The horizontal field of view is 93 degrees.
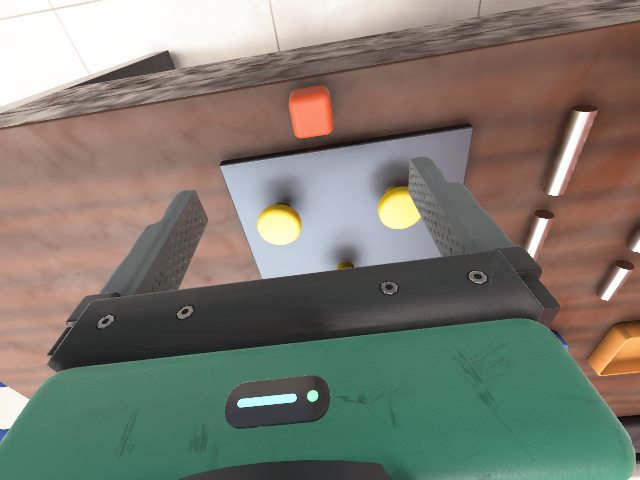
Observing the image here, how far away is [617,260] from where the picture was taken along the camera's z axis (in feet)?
1.103

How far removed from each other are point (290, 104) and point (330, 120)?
28mm

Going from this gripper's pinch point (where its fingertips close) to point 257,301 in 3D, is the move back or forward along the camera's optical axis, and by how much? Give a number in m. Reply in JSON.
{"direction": "back", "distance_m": 0.087}

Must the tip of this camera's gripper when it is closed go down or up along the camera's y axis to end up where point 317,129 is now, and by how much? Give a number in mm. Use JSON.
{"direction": "up", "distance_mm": 49}

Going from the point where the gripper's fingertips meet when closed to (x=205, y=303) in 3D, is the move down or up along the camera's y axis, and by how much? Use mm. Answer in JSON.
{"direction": "down", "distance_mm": 42}

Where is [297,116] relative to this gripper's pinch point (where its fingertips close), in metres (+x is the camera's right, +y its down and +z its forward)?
(-0.006, -0.056, 0.041)

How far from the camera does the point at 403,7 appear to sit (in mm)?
881

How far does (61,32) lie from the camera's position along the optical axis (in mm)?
890

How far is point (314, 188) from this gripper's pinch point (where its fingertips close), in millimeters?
97

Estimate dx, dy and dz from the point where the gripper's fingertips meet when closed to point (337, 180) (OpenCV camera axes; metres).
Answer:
(0.023, -0.023, 0.091)

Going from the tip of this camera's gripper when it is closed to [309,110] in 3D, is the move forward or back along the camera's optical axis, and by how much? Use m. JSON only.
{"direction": "forward", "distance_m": 0.039}

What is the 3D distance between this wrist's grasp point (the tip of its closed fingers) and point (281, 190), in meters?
0.099

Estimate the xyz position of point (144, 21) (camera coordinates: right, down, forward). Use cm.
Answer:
(-50.7, -63.1, 88.1)

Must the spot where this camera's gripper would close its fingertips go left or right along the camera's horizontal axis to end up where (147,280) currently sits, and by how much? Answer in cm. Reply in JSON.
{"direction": "left", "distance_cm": 5.4}

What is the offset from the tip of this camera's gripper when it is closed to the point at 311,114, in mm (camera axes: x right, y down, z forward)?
(3, -57, 40)

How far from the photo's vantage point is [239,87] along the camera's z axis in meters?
0.218

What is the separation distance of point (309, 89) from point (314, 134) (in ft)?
0.098

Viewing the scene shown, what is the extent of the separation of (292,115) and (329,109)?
0.025 metres

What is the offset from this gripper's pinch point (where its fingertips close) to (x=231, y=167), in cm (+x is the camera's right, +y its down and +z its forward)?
(-6.2, -3.2, 8.1)

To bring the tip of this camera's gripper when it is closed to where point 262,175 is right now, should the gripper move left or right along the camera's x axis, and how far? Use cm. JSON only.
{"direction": "left", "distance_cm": 3.8}
